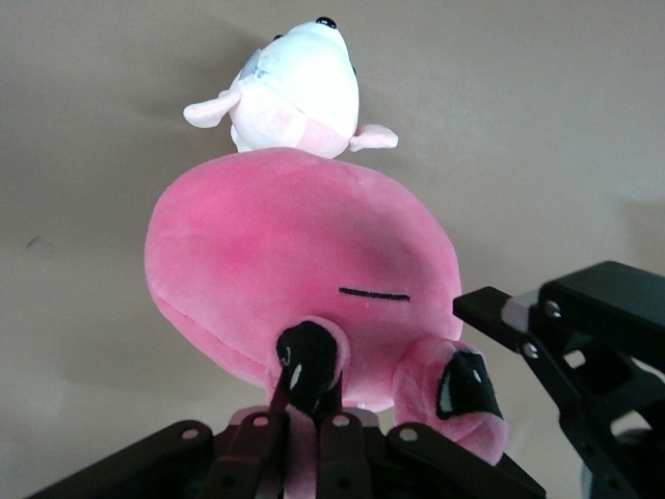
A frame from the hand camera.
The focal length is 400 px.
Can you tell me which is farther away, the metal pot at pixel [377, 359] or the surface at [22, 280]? I can't tell, because I don't see any metal pot.
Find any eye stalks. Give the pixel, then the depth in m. [308, 363], 0.143 m
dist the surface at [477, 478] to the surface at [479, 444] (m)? 0.053 m
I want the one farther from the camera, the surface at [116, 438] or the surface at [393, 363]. the surface at [116, 438]
